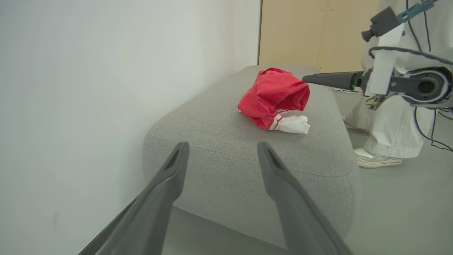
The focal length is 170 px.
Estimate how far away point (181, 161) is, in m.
0.087
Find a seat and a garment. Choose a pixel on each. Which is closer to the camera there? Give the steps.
Seat: pixel (212, 120), depth ≈ 45.7 cm
Garment: pixel (272, 96), depth ≈ 34.5 cm
Compare the depths: 34.5 < 45.7
Closer to the camera: garment
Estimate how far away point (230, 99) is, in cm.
56.3
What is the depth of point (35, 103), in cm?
32.6
